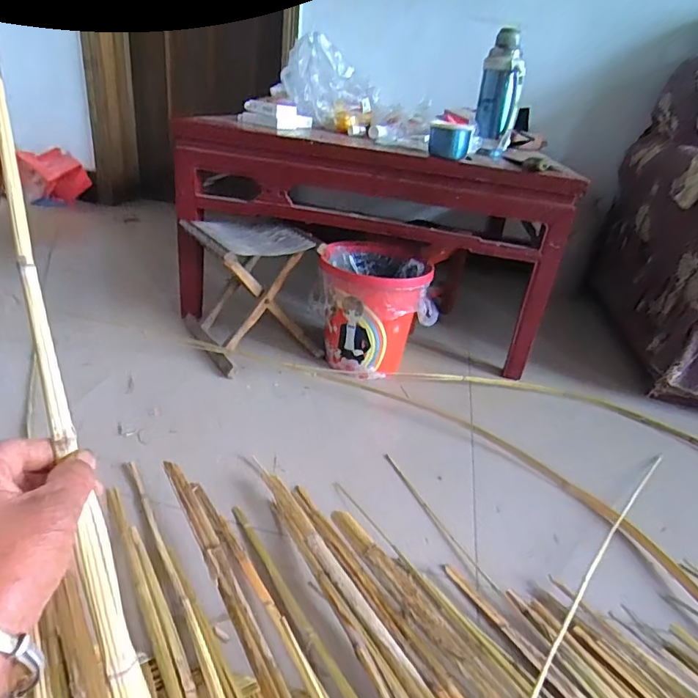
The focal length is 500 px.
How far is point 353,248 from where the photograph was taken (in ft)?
4.499

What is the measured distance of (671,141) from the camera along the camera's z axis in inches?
63.71

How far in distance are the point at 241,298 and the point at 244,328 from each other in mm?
222

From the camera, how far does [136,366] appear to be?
1.158 meters

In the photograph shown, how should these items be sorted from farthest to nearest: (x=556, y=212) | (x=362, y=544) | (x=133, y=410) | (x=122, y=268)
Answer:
(x=122, y=268) > (x=556, y=212) > (x=133, y=410) > (x=362, y=544)

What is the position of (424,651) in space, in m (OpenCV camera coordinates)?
(0.095, 0.377, 0.625)

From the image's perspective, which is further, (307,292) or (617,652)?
(307,292)

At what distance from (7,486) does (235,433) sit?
0.716m

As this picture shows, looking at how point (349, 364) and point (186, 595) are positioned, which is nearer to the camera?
point (186, 595)

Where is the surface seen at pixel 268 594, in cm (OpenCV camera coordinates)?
(-10.6, 32.5, 66.1)

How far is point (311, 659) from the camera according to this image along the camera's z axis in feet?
1.987

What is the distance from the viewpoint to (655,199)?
159.9 cm

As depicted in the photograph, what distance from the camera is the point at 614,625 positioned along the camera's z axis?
708mm

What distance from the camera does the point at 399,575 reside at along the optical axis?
2.298 ft

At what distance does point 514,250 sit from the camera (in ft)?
4.089

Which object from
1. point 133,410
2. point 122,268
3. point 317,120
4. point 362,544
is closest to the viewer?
point 362,544

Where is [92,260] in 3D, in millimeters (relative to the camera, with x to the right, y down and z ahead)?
(-995, -343, 1943)

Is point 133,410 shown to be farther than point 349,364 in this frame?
No

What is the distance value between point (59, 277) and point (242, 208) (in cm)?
85.6

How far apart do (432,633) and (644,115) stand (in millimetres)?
2031

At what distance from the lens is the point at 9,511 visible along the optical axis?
24.6 cm

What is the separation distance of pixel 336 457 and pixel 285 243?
0.559 metres

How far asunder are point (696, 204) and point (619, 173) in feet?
2.504
